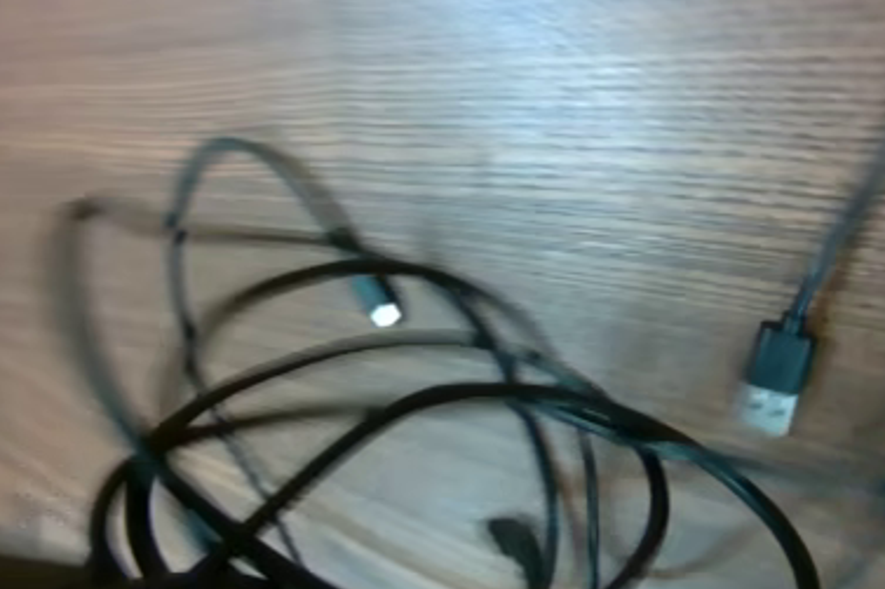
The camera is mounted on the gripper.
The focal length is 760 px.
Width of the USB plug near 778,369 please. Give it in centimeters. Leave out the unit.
1.5
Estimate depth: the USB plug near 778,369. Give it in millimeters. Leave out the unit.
194
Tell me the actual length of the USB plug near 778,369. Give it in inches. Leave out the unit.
1.2
